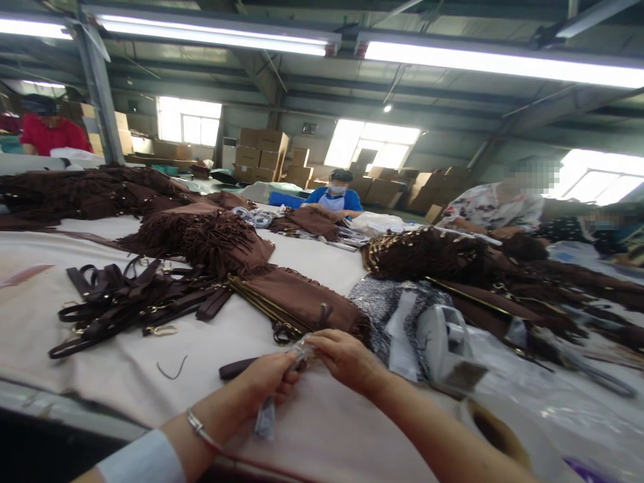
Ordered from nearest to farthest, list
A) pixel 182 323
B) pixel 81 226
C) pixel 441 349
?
pixel 182 323
pixel 441 349
pixel 81 226

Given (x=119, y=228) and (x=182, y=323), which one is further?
(x=119, y=228)

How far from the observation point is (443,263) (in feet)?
2.749

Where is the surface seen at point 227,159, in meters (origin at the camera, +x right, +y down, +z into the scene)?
(-3.335, -3.834, 6.844)

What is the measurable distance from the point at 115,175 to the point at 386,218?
1.633 meters

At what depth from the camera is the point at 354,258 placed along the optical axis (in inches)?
40.46

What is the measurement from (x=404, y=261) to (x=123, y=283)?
2.935 ft

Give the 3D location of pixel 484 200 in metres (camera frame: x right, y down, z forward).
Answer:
(1.111, -0.382, 1.686)

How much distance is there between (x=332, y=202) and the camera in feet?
6.019

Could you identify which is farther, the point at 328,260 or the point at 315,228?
the point at 315,228

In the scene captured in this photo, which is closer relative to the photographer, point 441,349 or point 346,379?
point 346,379

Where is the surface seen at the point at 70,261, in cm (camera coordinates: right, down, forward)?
(-74.7, 7.7, 49.6)

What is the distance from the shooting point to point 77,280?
0.440 m

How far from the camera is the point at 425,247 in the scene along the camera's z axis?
83.6cm

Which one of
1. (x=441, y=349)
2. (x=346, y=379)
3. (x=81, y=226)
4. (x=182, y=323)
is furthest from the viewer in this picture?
(x=81, y=226)

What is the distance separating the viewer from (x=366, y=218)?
1520 millimetres

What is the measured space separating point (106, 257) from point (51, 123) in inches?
87.47

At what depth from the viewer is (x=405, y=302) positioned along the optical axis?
0.648 metres

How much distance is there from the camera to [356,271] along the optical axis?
0.923 m

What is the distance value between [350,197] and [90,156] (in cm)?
209.5

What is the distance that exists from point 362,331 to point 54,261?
2.920ft

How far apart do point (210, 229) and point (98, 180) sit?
2.678 feet

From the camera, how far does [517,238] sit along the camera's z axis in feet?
5.484
